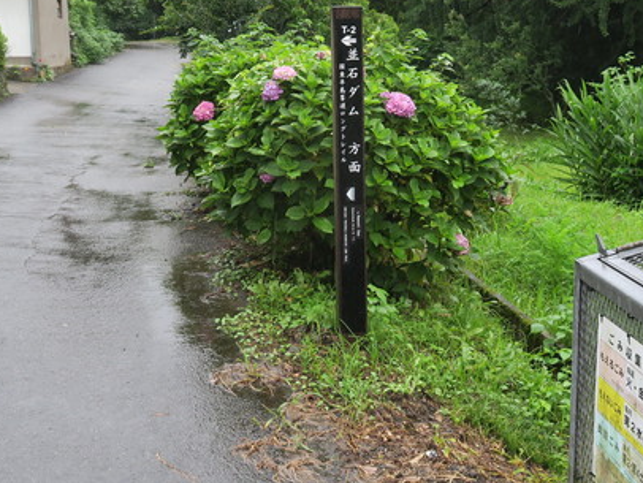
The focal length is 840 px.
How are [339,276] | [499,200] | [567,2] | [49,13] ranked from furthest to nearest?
[49,13] → [567,2] → [499,200] → [339,276]

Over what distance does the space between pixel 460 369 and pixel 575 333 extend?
4.69 ft

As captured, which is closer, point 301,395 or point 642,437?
point 642,437

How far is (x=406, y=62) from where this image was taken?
5646 mm

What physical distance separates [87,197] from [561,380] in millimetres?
5749

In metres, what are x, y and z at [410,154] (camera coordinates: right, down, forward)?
(0.53, -0.51, 4.95)

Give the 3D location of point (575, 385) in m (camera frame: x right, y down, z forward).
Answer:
(0.89, 0.50, 2.98)

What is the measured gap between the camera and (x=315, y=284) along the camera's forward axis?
5397mm

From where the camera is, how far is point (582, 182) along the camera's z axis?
828cm

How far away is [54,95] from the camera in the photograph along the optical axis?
20.5 metres

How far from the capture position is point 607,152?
8.05 metres

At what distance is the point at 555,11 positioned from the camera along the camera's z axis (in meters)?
18.3

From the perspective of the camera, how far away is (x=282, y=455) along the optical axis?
3.57 meters

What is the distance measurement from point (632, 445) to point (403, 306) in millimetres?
2658

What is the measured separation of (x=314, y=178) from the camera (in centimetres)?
498

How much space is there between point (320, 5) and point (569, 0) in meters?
5.14

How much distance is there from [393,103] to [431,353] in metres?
1.47

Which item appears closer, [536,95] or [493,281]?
[493,281]

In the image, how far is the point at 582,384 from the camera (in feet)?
9.67

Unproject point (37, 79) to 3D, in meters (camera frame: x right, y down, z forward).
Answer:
(-8.34, -4.75, 24.66)

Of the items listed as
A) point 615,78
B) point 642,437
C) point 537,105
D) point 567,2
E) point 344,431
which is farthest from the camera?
point 537,105

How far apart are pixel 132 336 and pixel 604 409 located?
2892 millimetres

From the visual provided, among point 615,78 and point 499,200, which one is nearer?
point 499,200
